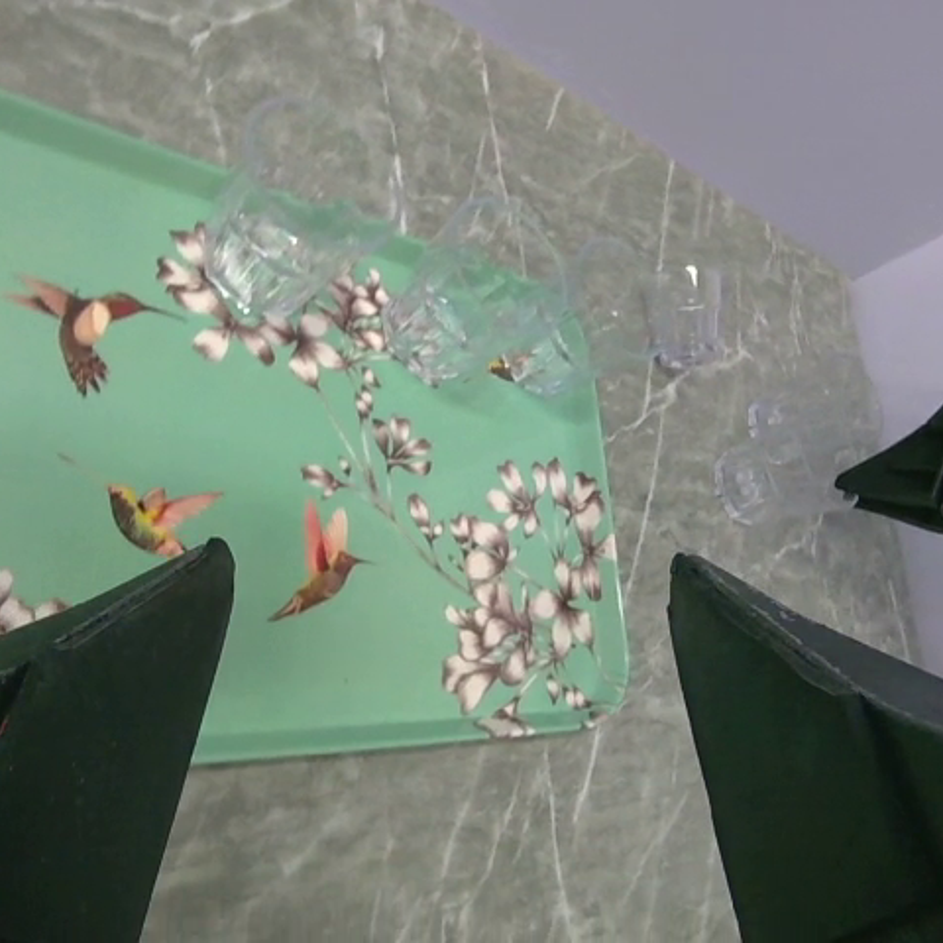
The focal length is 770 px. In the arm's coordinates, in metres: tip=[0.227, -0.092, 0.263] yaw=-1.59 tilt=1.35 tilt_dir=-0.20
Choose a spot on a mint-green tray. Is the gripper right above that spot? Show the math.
Mint-green tray: at (87, 472)
Spot straight below the gripper: (116, 693)
Gap right in the picture ~ -0.031 m
Gap up in the picture ~ 0.094 m
Picture right, in the arm's axes = (cos(yaw), sin(yaw)) = (cos(-1.59), sin(-1.59)) = (-0.019, -1.000)
Picture up, in the arm's axes = (-sin(yaw), cos(yaw)) = (1.000, -0.019)
Move = gap right * picture right + gap up * picture up = -0.031 * (-0.019, -1.000) + 0.094 * (1.000, -0.019) = (0.095, 0.029) m
Goal = tip + move = (0.227, -0.092) + (0.095, 0.029) = (0.322, -0.063) m
Length of the move = sqrt(0.095**2 + 0.029**2) = 0.099 m
Lined up (within 0.02 m)? 0.099 >= 0.02, so no
